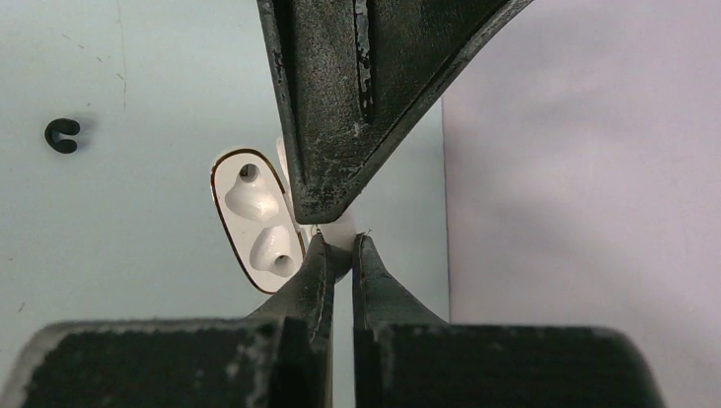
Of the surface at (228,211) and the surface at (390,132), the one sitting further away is the surface at (228,211).
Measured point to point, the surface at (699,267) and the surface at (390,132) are 0.38 meters apart.
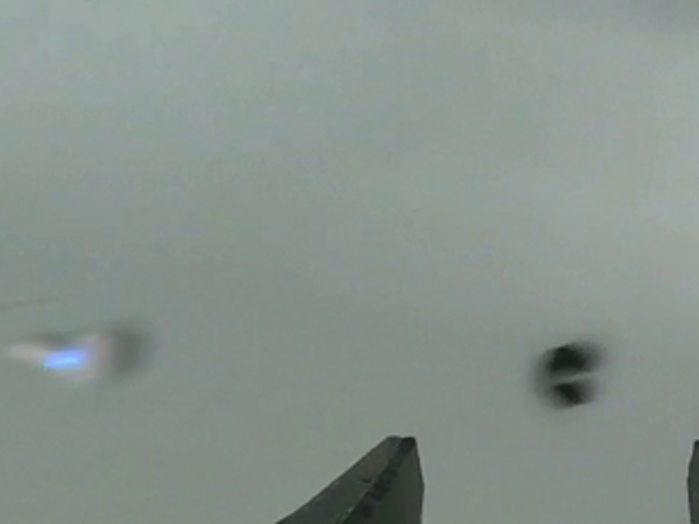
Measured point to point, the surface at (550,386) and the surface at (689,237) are 0.11 meters apart.
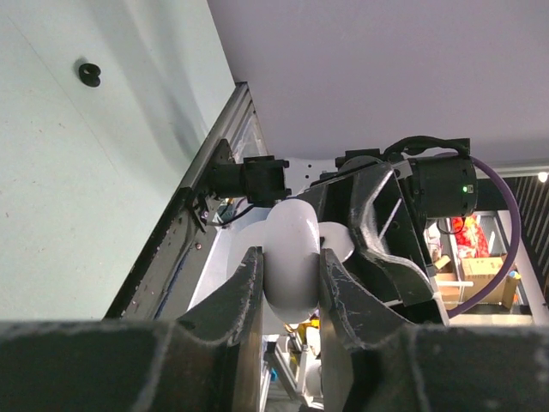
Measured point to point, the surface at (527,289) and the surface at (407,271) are 4.72 meters apart.
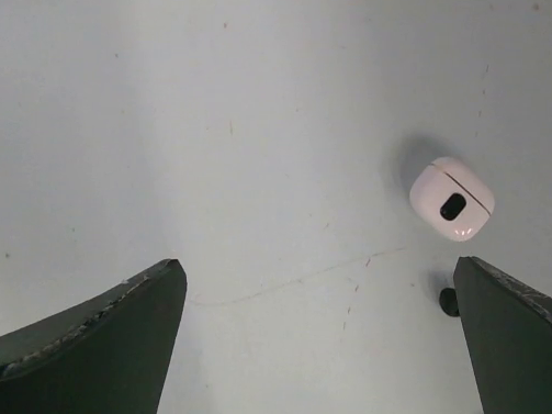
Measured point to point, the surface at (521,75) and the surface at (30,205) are 0.34 meters apart.
